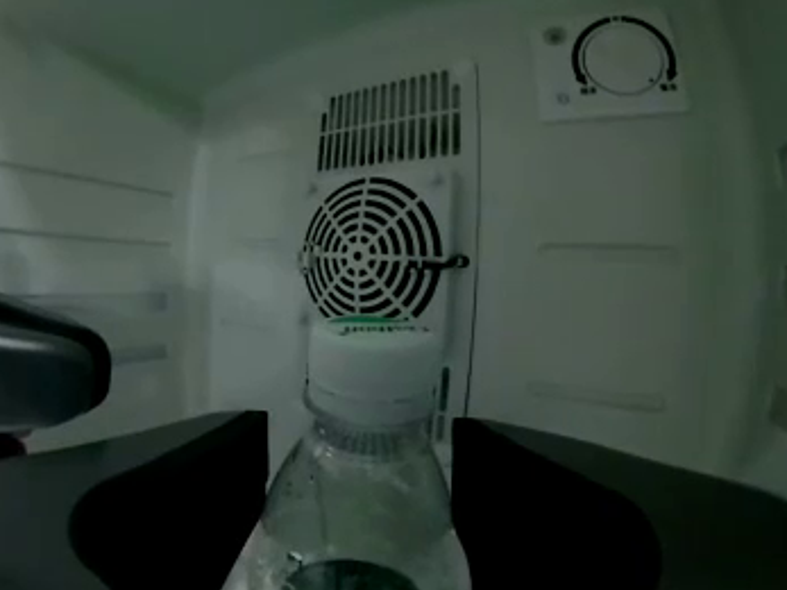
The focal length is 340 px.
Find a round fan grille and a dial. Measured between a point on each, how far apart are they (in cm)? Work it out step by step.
Round fan grille: at (386, 248), depth ~ 15.3 cm
Dial: at (620, 60), depth ~ 11.4 cm
Gap in the image plane ~ 12.8 cm
Depth gap = 15.3 - 11.4 = 3.9 cm
Straight-line distance = sqrt(gap in the image plane**2 + depth gap**2) = sqrt(12.8**2 + 3.9**2) = 13.4 cm
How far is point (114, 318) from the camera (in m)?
0.210
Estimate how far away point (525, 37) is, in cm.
13.6
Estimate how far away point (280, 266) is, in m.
0.199
